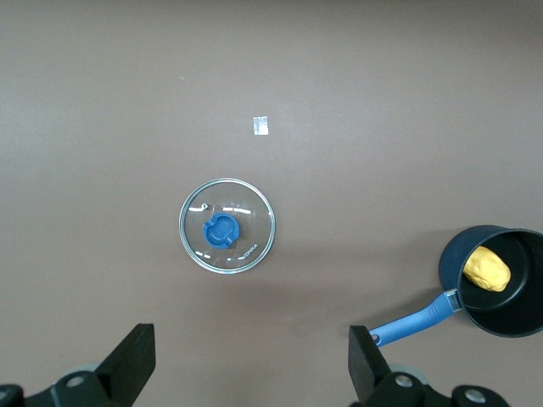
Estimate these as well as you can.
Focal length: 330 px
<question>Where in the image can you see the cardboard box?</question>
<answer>I don't see the cardboard box anywhere in the frame.</answer>
<question>Where in the image do you see the pot, and how far from the camera (in mm)?</question>
<answer>(510,307), 564 mm</answer>
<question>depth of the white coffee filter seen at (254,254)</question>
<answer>This image doesn't seem to have a white coffee filter in it.</answer>
